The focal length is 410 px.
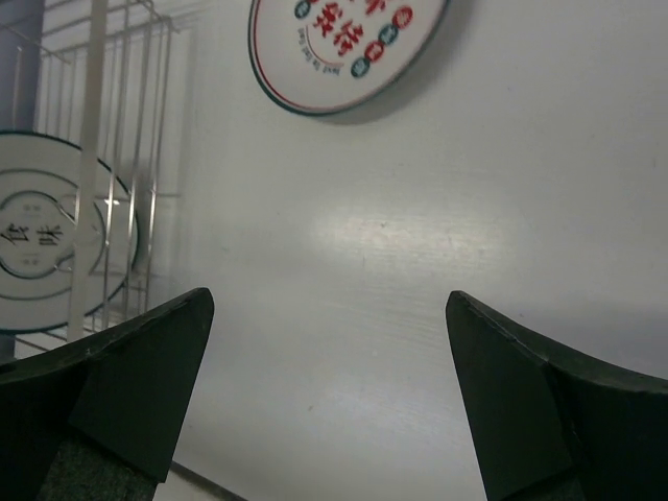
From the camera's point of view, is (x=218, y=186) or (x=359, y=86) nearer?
(x=359, y=86)

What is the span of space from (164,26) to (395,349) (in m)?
0.45

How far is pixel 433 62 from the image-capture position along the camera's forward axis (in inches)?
12.37

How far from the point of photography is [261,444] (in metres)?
0.39

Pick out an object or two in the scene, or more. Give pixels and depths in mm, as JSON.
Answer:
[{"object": "flat plate", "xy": [334, 43], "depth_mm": 341}]

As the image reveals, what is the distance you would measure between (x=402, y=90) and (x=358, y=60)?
43mm

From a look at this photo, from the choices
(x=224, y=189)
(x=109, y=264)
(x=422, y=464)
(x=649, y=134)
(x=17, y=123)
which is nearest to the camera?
(x=649, y=134)

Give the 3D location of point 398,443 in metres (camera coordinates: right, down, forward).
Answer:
(0.048, 0.148, 0.318)

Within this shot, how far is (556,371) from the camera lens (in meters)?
0.08

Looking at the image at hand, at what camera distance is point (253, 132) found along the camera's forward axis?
40.4 cm

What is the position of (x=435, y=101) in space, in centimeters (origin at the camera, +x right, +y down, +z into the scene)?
(7.6, -11.8, 31.3)

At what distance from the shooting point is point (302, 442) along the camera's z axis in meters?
0.36

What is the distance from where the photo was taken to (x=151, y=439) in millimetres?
106

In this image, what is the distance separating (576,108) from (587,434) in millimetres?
266

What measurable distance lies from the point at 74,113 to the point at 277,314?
0.44 metres

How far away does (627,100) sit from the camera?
0.822 ft

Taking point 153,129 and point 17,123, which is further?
point 17,123

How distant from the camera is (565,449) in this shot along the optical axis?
0.227 feet
